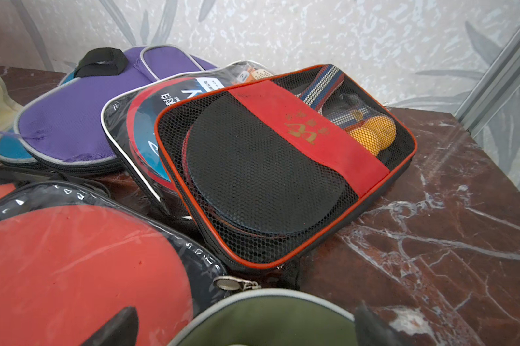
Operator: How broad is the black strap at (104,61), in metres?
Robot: Approx. 0.036m
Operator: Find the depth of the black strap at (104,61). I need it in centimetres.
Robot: Approx. 28.0cm
